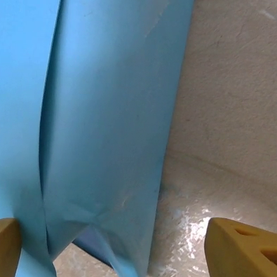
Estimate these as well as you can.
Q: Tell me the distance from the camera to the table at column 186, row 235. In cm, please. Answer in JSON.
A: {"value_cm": 13.3}
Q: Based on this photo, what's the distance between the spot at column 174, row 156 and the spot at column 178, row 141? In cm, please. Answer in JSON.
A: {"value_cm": 0.7}
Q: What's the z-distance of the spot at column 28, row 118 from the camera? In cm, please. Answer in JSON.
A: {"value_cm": 6.9}
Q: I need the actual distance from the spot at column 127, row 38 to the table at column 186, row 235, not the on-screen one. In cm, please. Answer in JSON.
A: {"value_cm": 9.9}
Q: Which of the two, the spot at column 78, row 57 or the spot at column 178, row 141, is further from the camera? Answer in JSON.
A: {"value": "spot at column 178, row 141"}
